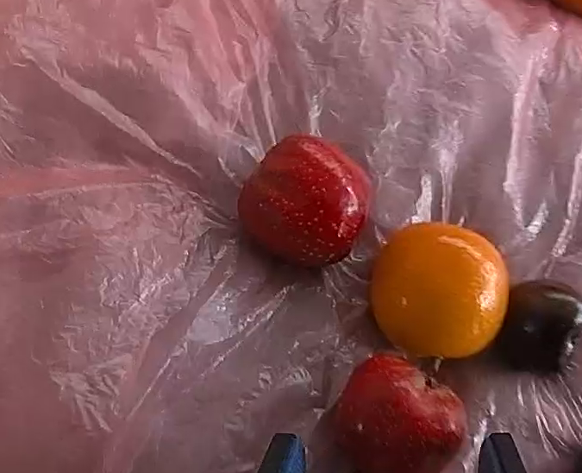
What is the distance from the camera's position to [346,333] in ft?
0.460

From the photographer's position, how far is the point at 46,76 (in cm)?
14.1

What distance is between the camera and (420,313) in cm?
12.9

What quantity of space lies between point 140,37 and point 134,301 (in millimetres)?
84

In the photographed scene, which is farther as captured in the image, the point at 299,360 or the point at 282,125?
the point at 282,125

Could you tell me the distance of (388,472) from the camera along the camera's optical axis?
11.5 cm

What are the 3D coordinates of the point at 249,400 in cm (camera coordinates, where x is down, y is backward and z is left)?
(4.1, -12.8, 1.1)

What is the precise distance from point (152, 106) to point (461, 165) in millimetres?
96

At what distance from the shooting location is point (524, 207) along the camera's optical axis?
0.155 metres

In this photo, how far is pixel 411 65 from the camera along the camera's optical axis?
172 mm

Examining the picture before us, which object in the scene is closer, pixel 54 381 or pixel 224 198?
pixel 54 381

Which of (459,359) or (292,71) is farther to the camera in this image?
(292,71)

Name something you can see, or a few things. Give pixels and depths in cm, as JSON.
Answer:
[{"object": "red apple", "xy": [396, 418], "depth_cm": 11.4}, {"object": "pink plastic sheet", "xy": [41, 161], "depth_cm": 13.5}, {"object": "dark plum", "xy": [542, 323], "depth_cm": 13.1}]

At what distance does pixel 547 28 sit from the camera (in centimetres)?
19.2

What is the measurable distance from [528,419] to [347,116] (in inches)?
4.20

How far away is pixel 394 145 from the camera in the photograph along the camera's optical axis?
160mm

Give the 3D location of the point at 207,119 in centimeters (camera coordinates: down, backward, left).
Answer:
(-3.5, -15.3, 2.5)

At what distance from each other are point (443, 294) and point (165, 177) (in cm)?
8.2
